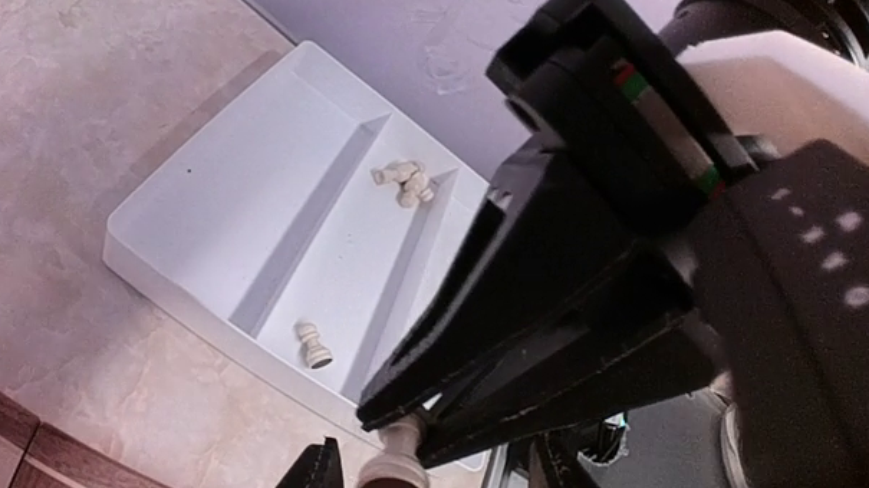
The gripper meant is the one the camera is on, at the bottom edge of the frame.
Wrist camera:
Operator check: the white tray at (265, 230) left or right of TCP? Left.
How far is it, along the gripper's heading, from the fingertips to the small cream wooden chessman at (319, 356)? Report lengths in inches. Approximately 6.6 inches.
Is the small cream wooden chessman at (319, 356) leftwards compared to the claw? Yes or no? Yes.
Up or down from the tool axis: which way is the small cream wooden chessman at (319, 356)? Down.
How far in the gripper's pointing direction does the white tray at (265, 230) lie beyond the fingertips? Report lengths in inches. Approximately 9.1 inches.
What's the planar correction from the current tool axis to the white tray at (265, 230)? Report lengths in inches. Left: 4.4 inches, then down: 2.7 inches.
